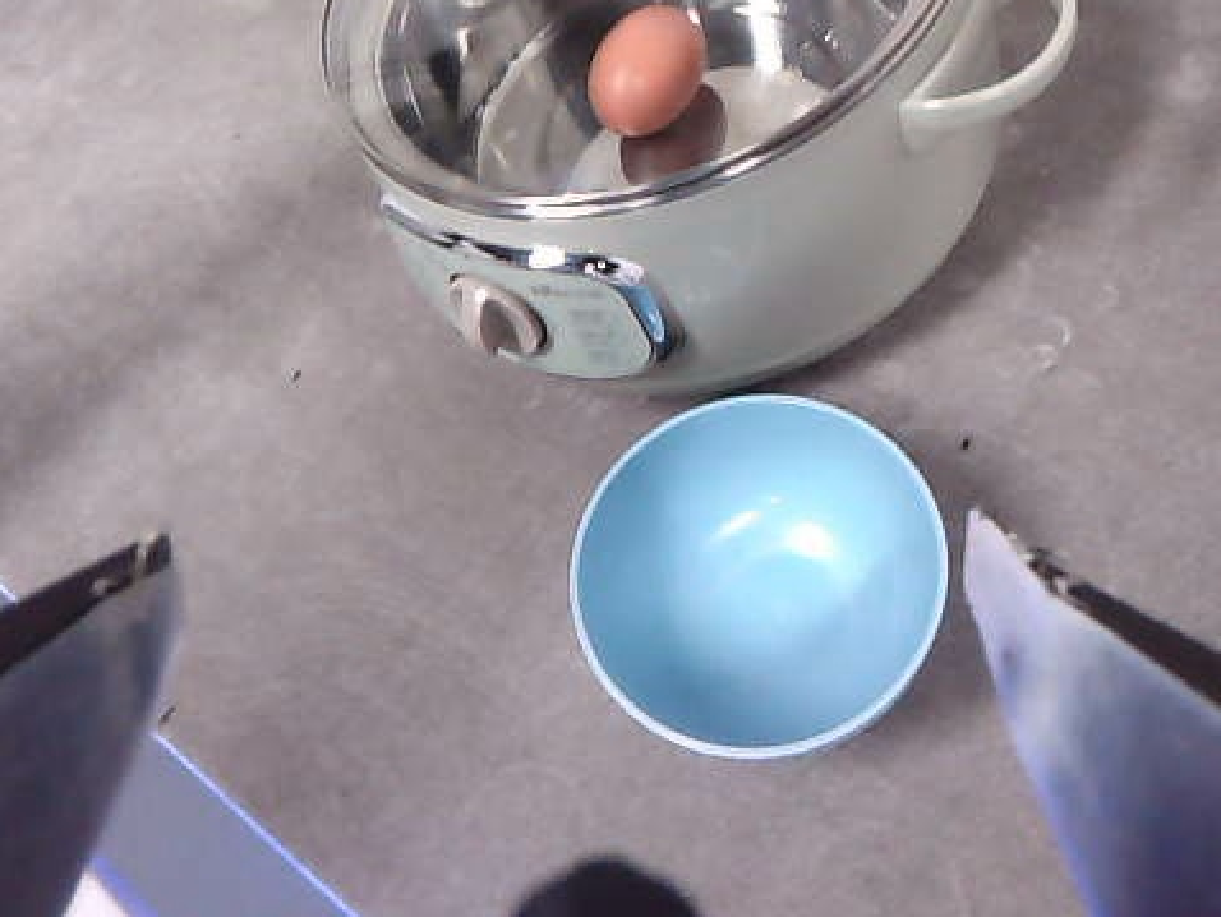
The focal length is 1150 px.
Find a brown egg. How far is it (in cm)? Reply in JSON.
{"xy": [650, 60], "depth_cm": 45.1}
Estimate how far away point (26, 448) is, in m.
0.568
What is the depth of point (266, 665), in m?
0.462
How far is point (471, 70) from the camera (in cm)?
47.4
